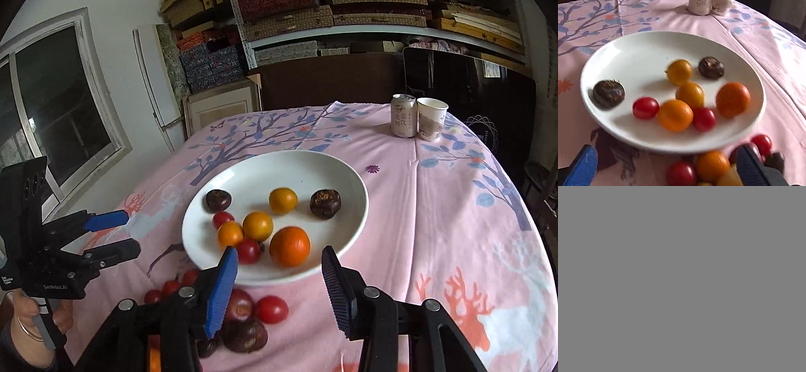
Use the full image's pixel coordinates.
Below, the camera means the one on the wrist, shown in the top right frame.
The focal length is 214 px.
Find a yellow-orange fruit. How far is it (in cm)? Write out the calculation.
Pixel: (679, 72)
Edge pixels: (669, 81), (689, 62)
Apparent size = sqrt((689 - 669)^2 + (81 - 62)^2) = 28 px
Actual size: about 4.0 cm
Distance from the camera = focal length * actual size / apparent size = 214 * 4.0 / 28 = 30.6 cm
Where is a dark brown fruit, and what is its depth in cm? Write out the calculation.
Pixel: (608, 90)
Edge pixels: (599, 81), (616, 106)
Apparent size = sqrt((616 - 599)^2 + (106 - 81)^2) = 30 px
Actual size: about 3.8 cm
Distance from the camera = focal length * actual size / apparent size = 214 * 3.8 / 30 = 27.1 cm
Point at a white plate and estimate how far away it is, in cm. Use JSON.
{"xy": [634, 52], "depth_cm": 35.7}
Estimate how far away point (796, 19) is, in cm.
136.9
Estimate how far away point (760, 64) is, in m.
0.397
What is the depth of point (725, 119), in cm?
26.8
